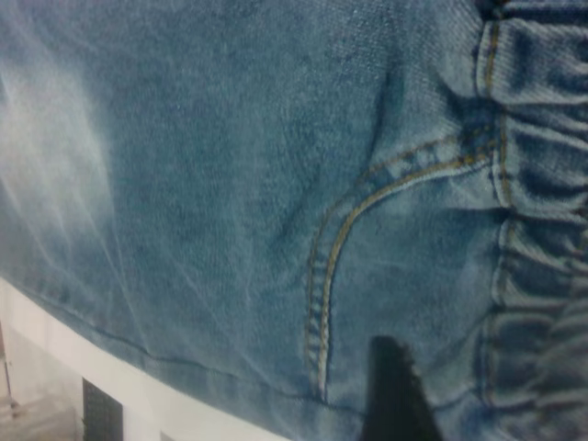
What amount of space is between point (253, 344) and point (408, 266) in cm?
8.5

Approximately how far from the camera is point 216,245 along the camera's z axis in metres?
0.228

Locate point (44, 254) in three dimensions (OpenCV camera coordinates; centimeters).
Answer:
(-15.1, 1.7, 34.8)

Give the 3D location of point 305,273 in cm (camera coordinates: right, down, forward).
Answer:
(0.6, 1.7, 19.7)

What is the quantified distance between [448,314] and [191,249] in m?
0.121

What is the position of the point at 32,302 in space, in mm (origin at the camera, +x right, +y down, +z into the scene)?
(-170, 51, 374)

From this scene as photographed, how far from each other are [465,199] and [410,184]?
0.017 m

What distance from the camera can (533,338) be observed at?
5.54 inches

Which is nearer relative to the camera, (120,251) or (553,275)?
(553,275)

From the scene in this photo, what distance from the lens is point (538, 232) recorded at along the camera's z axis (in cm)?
13.4

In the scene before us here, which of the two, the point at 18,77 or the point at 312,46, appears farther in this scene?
the point at 18,77

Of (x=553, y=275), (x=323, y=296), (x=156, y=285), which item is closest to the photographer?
(x=553, y=275)

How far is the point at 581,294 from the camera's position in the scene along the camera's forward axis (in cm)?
13.0

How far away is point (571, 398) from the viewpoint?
4.69 inches

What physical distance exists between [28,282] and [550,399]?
33.1cm

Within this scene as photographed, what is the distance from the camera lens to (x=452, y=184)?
0.148m

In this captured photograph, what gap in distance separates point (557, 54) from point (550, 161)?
23mm

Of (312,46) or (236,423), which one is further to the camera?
(236,423)

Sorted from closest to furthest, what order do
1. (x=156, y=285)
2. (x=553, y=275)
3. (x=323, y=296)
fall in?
(x=553, y=275), (x=323, y=296), (x=156, y=285)

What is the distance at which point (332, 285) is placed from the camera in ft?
0.621

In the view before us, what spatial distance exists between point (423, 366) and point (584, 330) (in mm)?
37

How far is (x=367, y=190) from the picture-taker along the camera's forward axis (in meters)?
0.171

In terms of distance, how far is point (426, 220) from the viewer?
15.8 cm
